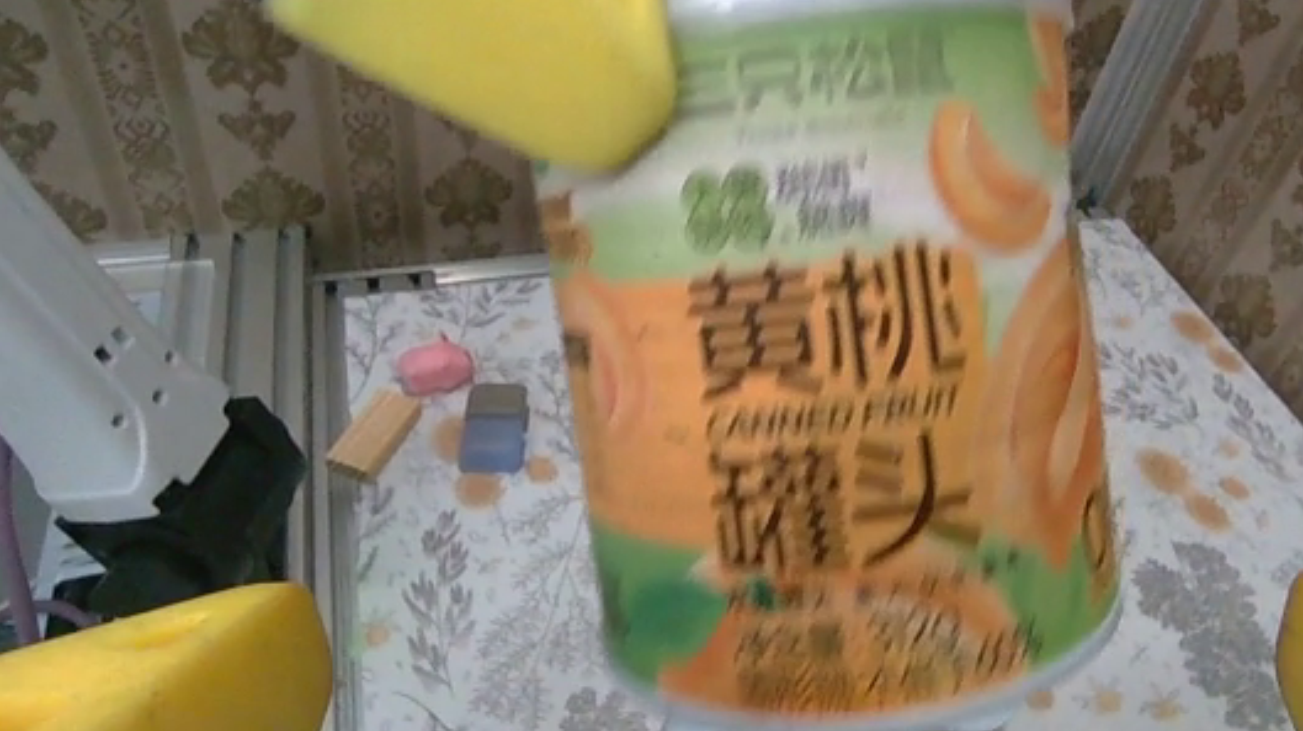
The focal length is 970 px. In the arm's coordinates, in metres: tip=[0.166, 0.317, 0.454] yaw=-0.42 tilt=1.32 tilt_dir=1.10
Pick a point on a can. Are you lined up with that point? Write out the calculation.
Can: pixel (836, 308)
Where the gripper would land, going straight down: (780, 691)
Gap right in the picture ≈ 0.001 m
Gap up in the picture ≈ 0.025 m
Picture right, in the arm's axes = (cos(yaw), sin(yaw)) = (cos(-0.42), sin(-0.42)) = (0.913, -0.408)
Picture up, in the arm's axes = (-sin(yaw), cos(yaw)) = (0.408, 0.913)
Move = gap right × picture right + gap up × picture up = 0.001 × (0.913, -0.408) + 0.025 × (0.408, 0.913) = (0.011, 0.022) m
Goal = tip + move = (0.166, 0.317) + (0.011, 0.022) = (0.177, 0.339) m
Distance to move = √(0.011² + 0.022²) = 0.025 m
Lined up (within 0.02 m)? 0.025 ≥ 0.02, so no
